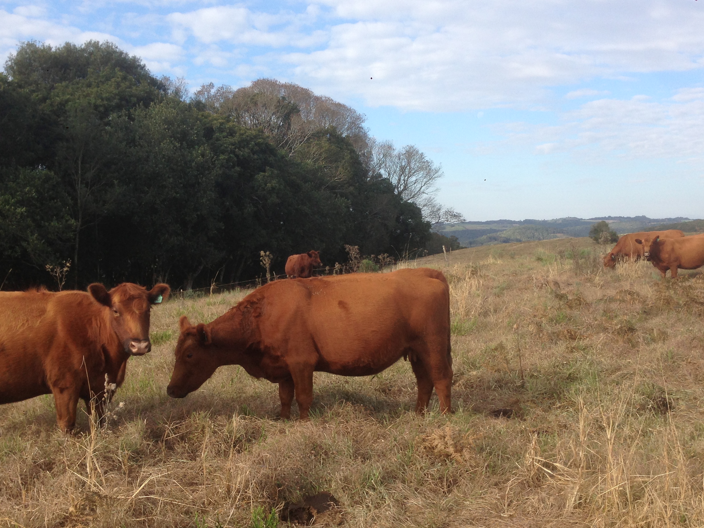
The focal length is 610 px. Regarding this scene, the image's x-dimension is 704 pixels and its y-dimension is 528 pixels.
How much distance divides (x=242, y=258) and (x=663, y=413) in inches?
1164

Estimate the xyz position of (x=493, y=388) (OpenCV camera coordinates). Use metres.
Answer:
(1.79, 1.58, 7.71)

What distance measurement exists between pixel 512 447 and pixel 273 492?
222 centimetres

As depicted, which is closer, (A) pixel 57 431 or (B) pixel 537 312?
(A) pixel 57 431

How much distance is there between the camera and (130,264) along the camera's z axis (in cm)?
2769

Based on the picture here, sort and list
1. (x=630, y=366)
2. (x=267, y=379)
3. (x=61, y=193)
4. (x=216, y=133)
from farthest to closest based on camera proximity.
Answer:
(x=216, y=133) → (x=61, y=193) → (x=630, y=366) → (x=267, y=379)

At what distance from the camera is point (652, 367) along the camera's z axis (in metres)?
7.98

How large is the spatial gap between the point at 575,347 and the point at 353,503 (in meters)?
5.81

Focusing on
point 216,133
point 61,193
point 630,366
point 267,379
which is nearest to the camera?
point 267,379

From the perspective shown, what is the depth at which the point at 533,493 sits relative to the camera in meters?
4.48

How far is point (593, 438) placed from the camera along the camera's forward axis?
5208mm

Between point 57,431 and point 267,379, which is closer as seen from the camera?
point 57,431

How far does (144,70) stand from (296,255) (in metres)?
24.2

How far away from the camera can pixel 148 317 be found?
5803mm

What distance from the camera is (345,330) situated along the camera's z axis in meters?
6.37

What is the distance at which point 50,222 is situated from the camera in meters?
20.9

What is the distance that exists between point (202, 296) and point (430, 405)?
11.0 meters

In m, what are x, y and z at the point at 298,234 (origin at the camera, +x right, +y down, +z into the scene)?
(-3.18, -1.73, 36.19)

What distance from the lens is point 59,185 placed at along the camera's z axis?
22644mm

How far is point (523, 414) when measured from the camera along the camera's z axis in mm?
6717

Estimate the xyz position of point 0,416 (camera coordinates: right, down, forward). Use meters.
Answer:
(-3.81, 1.65, 6.49)

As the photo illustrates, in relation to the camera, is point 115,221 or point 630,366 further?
point 115,221

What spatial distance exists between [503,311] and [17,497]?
914 cm
